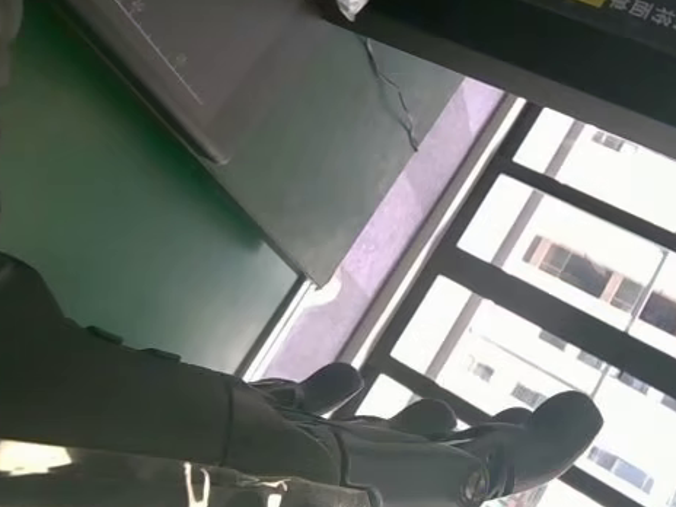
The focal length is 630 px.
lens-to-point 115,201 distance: 50.6 centimetres
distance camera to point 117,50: 39.9 centimetres
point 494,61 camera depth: 43.0 centimetres
